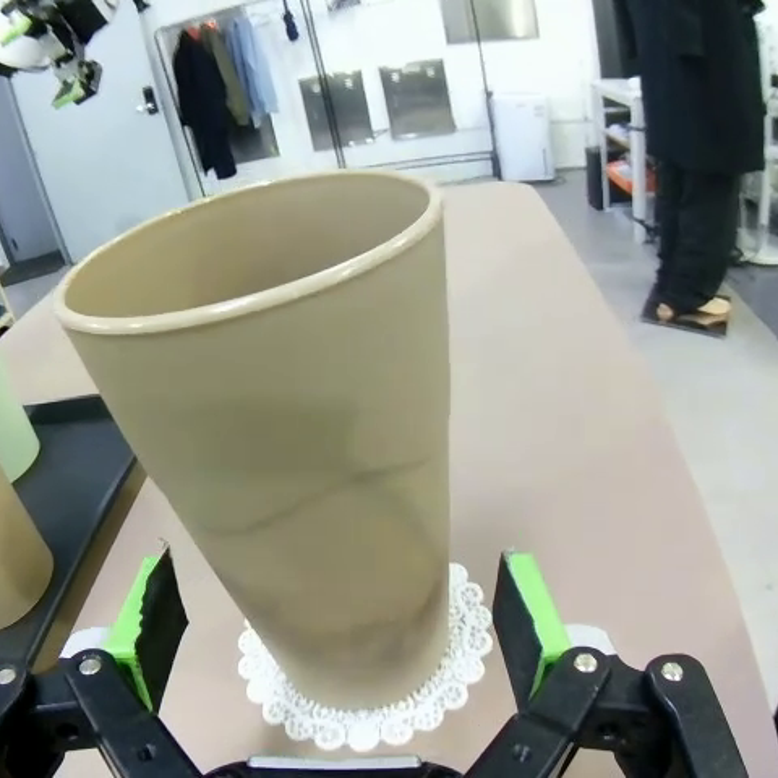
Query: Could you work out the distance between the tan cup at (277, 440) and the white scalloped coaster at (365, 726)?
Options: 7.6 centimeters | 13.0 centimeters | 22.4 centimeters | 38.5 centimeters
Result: 13.0 centimeters
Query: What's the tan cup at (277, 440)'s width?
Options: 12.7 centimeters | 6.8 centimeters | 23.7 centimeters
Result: 6.8 centimeters
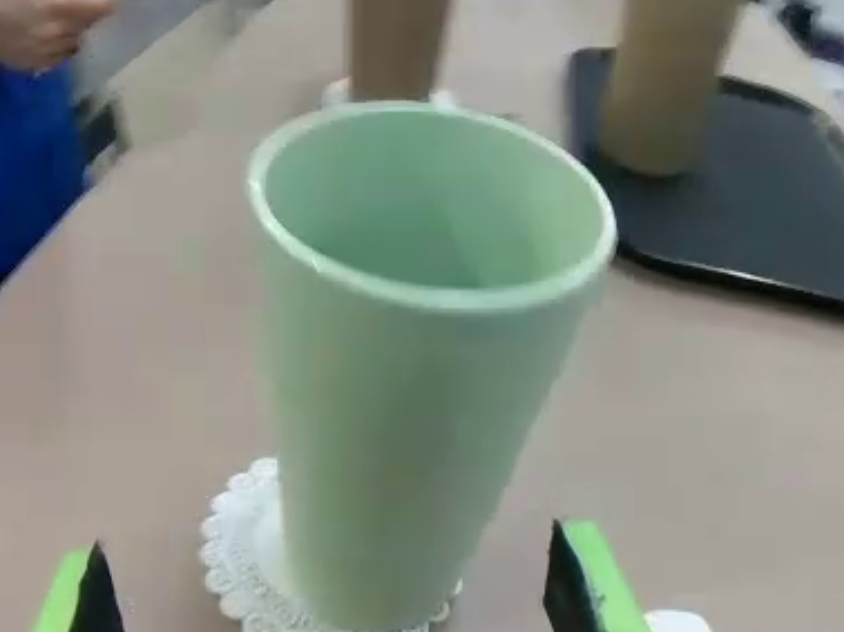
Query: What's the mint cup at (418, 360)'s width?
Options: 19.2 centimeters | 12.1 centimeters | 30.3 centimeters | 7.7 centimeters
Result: 7.7 centimeters
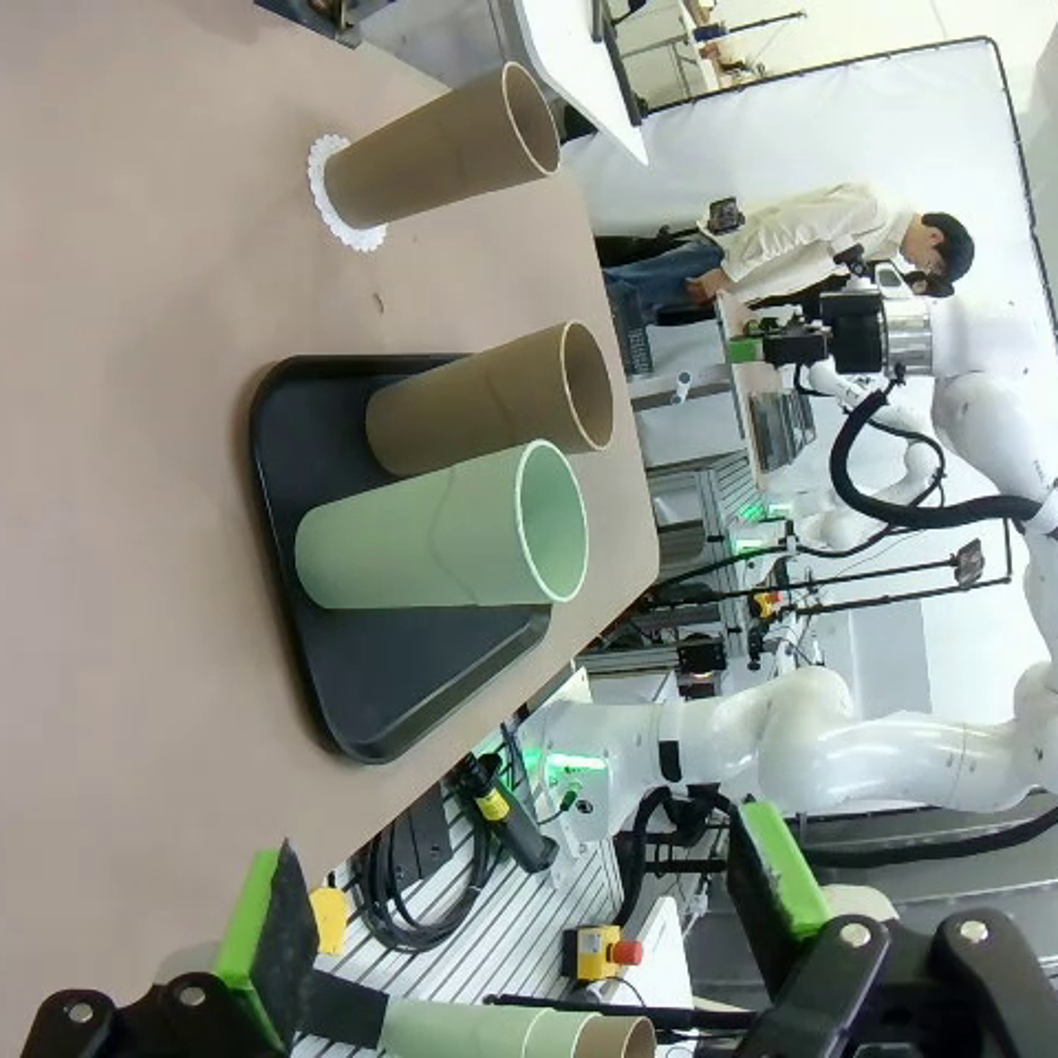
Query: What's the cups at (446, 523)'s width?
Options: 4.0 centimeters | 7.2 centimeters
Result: 7.2 centimeters
